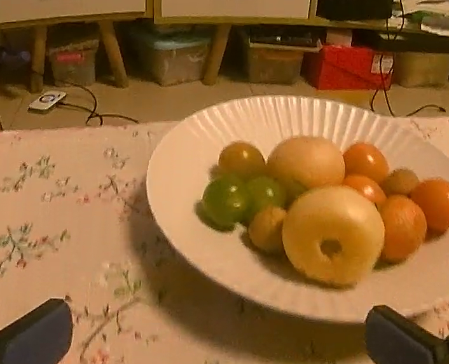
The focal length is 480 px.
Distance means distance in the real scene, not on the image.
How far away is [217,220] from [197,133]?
77mm

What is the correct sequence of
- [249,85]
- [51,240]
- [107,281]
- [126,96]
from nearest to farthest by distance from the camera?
[107,281] < [51,240] < [126,96] < [249,85]

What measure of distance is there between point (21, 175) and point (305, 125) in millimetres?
217

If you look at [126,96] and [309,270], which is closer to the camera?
[309,270]

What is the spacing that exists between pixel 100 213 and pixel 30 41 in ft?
3.189

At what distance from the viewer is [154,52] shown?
1.153 metres

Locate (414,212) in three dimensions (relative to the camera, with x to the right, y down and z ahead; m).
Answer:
(0.106, 0.017, 0.250)

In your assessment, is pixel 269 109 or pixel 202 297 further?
pixel 269 109

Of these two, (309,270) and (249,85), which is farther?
(249,85)

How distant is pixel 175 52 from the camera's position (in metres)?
1.157

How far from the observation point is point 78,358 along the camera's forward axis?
0.213 meters

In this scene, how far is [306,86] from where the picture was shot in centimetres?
125.9

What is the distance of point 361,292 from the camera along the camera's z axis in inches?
9.09

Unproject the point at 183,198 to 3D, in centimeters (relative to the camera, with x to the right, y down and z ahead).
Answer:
(-2.4, 1.0, 27.5)

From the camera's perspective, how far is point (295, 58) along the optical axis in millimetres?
1212

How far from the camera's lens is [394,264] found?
258 millimetres

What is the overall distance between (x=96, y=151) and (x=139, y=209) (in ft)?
0.267

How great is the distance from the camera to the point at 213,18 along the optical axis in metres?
1.090

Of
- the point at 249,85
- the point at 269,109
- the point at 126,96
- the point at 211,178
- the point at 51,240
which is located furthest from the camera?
the point at 249,85

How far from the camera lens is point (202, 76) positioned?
1229 mm

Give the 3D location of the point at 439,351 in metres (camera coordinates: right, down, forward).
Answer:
(0.049, 0.038, 0.096)

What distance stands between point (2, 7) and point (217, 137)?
907 millimetres

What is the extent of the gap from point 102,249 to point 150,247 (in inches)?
1.14
